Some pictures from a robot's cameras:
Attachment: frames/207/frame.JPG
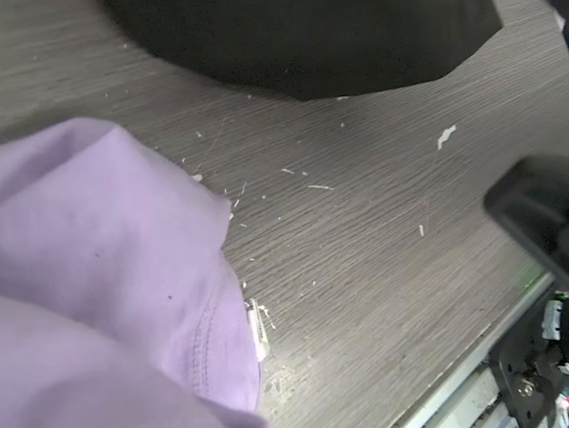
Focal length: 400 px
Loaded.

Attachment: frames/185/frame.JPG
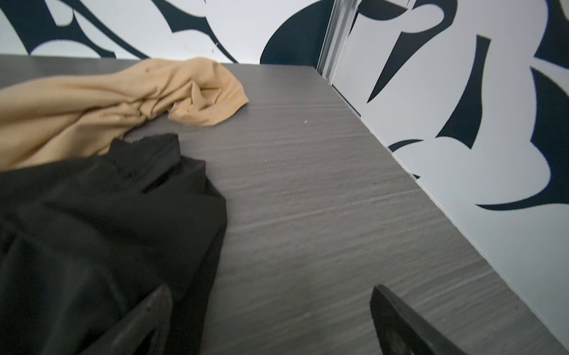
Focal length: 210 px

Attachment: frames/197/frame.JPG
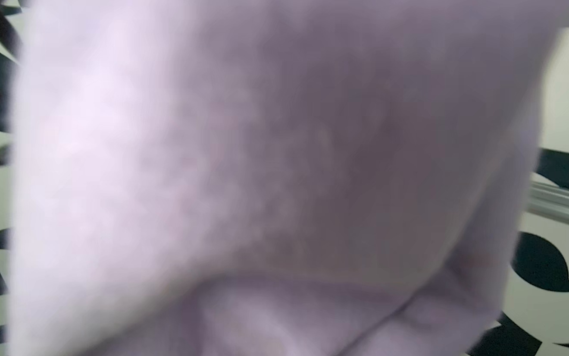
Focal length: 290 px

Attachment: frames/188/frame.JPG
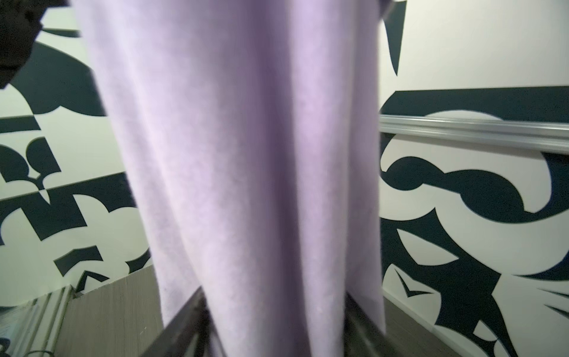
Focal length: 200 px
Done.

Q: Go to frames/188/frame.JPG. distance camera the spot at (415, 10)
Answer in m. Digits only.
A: 0.352
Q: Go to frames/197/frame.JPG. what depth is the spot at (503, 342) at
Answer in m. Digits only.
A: 0.485
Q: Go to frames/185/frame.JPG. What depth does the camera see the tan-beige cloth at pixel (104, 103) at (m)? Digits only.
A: 0.187
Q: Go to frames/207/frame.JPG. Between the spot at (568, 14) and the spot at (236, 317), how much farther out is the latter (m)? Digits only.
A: 0.070
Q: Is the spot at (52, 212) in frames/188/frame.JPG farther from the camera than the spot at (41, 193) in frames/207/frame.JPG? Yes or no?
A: Yes.
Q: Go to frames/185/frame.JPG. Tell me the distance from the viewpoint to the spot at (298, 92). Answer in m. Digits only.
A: 0.360
